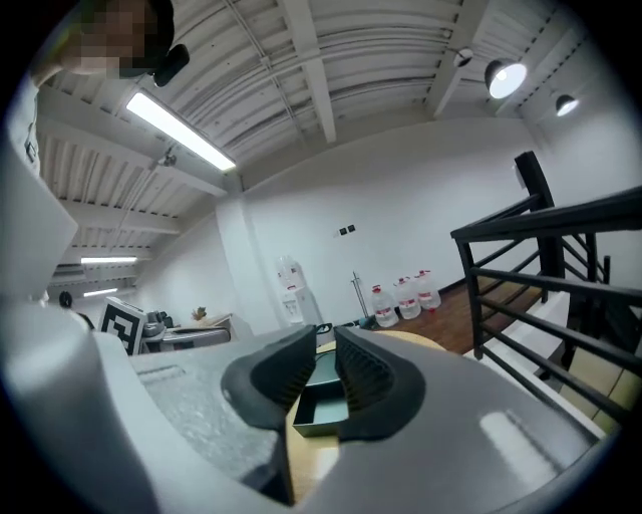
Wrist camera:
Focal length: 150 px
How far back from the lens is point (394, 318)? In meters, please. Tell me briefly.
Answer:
About 1.71 metres from the camera.
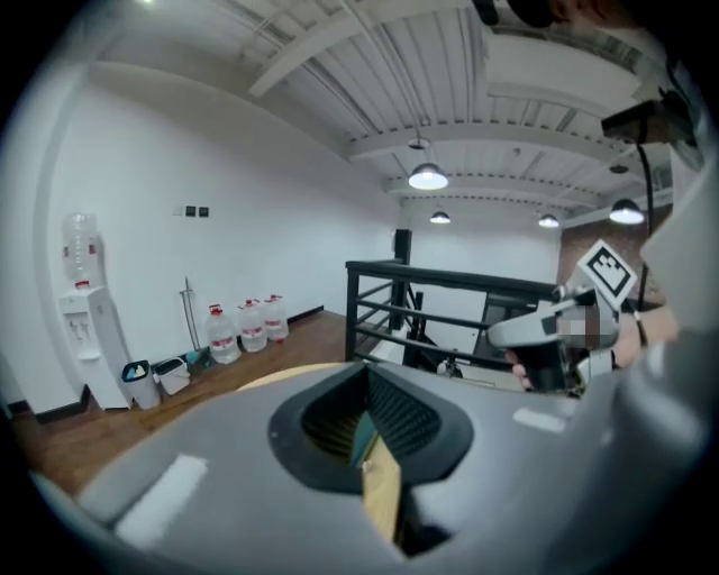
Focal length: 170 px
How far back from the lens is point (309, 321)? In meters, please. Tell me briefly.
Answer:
About 2.26 metres from the camera.
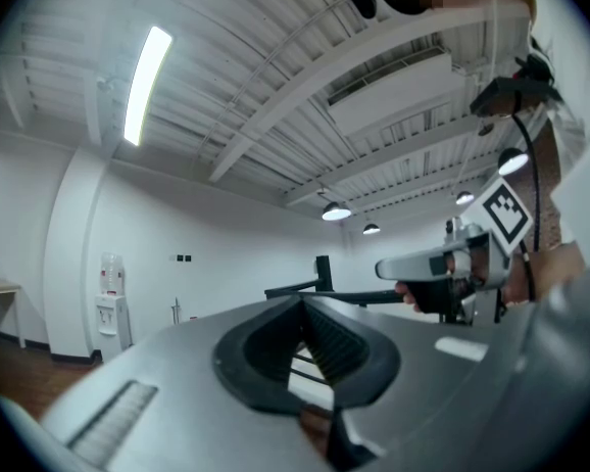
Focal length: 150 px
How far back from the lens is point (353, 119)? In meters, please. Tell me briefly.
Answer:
About 1.30 metres from the camera.
